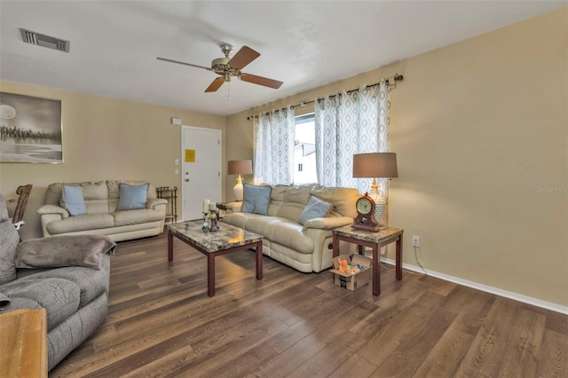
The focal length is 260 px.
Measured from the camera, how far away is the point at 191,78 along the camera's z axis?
11.8 feet

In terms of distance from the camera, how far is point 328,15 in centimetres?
216

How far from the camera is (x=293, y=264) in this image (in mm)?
2906

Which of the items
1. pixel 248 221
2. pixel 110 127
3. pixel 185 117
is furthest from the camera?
pixel 185 117

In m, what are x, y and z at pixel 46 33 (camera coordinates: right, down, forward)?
(-2.17, -1.42, 2.40)

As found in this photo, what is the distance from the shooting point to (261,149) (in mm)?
4875

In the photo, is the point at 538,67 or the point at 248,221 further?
the point at 248,221

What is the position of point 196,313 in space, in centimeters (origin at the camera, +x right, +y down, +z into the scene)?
(-68, 97, 205)

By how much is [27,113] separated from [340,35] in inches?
179

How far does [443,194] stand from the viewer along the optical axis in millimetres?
2713

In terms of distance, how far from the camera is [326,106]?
3711mm

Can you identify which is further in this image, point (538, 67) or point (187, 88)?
point (187, 88)

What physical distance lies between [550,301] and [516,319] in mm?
461

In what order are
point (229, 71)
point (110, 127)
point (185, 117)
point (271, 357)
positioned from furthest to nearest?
point (185, 117) > point (110, 127) > point (229, 71) > point (271, 357)

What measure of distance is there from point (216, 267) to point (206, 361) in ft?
4.98

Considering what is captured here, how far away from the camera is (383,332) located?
1.82m

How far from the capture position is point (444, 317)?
6.59ft

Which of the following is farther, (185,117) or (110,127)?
(185,117)

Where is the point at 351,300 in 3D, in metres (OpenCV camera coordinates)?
(0.58, 0.96, 2.26)

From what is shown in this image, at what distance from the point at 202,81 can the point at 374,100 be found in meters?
2.34

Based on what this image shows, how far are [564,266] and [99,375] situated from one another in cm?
331

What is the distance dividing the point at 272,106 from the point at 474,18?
10.3 feet

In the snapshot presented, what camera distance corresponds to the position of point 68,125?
13.9 feet
